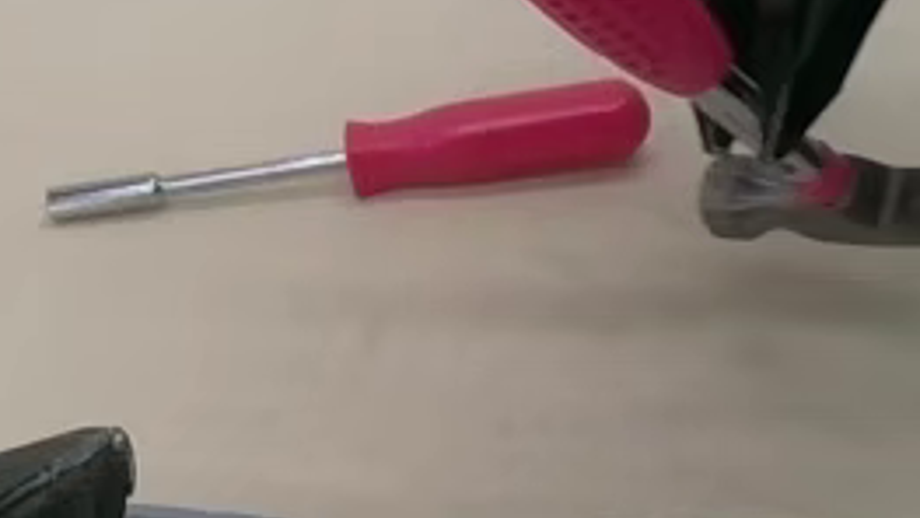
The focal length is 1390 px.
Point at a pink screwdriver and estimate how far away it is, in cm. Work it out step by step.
Pixel: (568, 127)
Opposite edges: (46, 208), (647, 117)
Span in pixels = √((647 - 46)² + (208 - 117)²) = 608 px
True span ≈ 17.0 cm
Distance = focal length × true span / span in pixels = 1390 × 17.0 / 608 = 38.9 cm
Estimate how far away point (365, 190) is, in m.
0.383
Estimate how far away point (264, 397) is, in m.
0.330
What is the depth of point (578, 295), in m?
0.346
